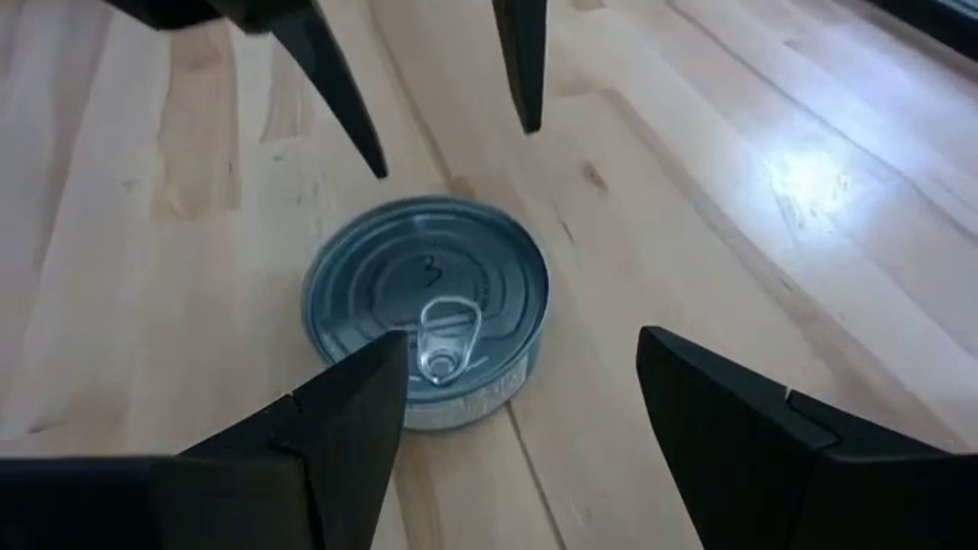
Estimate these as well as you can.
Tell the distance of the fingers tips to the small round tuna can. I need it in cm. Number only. 8.3
